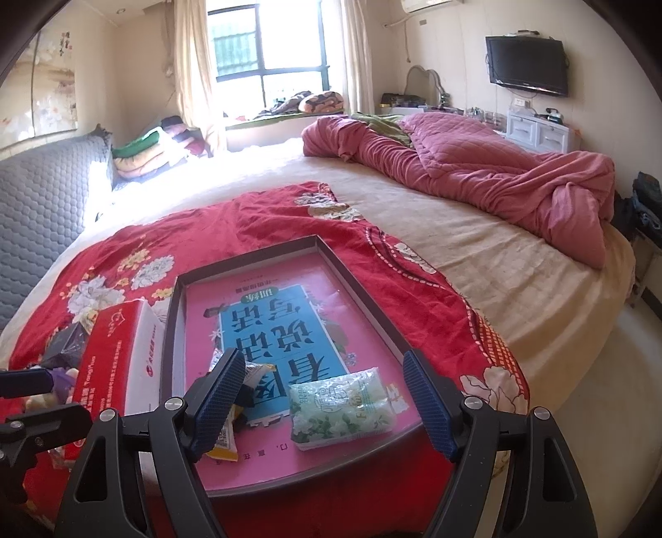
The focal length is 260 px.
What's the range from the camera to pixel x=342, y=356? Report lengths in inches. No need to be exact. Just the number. 10
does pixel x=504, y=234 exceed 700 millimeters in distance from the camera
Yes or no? No.
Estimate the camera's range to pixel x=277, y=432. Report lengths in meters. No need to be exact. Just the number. 0.18
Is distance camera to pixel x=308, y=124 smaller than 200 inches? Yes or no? Yes.
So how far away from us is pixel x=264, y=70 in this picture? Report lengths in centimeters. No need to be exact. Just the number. 250
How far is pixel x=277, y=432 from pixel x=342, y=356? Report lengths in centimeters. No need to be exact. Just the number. 10
